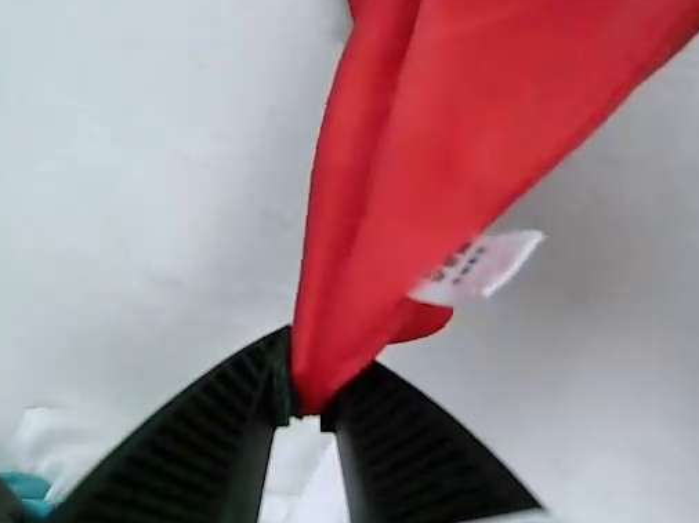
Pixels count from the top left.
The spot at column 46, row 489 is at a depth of 29.1 cm.
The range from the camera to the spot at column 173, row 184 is 29.2 cm.
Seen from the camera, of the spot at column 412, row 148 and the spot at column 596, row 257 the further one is the spot at column 596, row 257.
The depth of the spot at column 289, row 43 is 27.3 cm.
